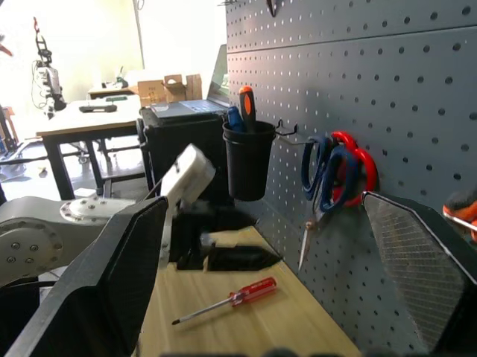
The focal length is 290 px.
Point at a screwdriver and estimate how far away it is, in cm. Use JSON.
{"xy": [257, 290], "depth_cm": 48.1}
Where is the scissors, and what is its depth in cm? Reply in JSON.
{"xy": [335, 156], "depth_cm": 32.6}
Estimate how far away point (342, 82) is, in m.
0.327
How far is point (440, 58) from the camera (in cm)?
22.3
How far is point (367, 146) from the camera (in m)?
0.308
